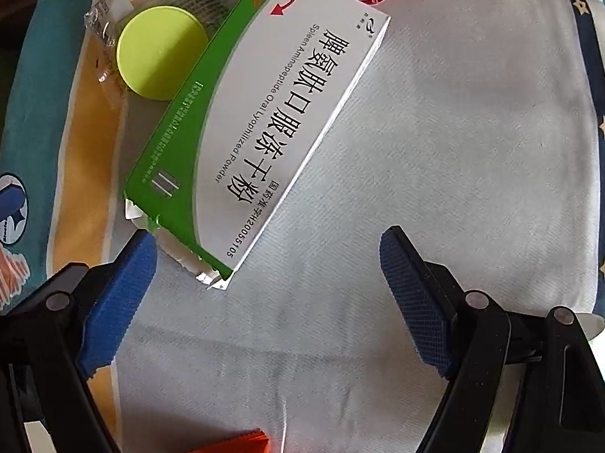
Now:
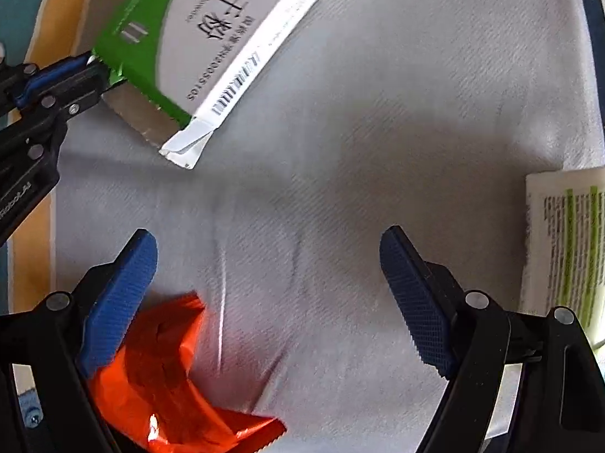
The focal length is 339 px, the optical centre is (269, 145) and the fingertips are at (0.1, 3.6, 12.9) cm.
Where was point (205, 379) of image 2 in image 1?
out of view
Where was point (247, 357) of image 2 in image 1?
out of view
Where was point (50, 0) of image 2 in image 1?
[70, 143]
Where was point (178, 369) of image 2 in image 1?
out of view
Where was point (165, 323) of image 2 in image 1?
out of view
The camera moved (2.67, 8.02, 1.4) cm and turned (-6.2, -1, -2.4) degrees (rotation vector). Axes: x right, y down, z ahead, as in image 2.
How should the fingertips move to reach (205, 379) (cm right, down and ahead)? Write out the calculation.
Match in image 1: out of view, so can't triangulate
Depth ≈ 14.5 cm
Right of the camera ≈ -3.3 cm
Down from the camera ≈ 12.3 cm
From the fingertips = (right, down, depth) - fingertips = (-3.3, 12.3, 14.5) - (0.1, 3.6, 12.9) = (-3.4, 8.7, 1.6) cm
Between the fingers? no
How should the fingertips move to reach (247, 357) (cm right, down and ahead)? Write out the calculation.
Match in image 1: out of view, so can't triangulate
Depth ≈ 14.2 cm
Right of the camera ≈ -1.1 cm
Down from the camera ≈ 10.4 cm
From the fingertips = (right, down, depth) - fingertips = (-1.1, 10.4, 14.2) - (0.1, 3.6, 12.9) = (-1.2, 6.8, 1.3) cm
Between the fingers? no
